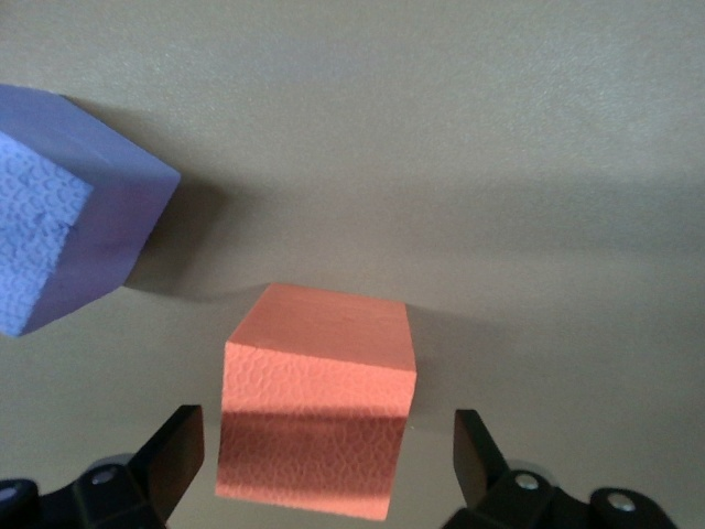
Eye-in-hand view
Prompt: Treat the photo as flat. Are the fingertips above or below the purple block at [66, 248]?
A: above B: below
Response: B

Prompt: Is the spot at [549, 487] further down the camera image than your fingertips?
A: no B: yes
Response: B

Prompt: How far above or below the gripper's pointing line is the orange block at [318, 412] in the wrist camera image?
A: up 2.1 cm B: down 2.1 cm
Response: A

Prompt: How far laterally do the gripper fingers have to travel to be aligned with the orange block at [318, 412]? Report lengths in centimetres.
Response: left 0.1 cm

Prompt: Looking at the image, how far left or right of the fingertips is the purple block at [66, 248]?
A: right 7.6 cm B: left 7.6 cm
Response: B

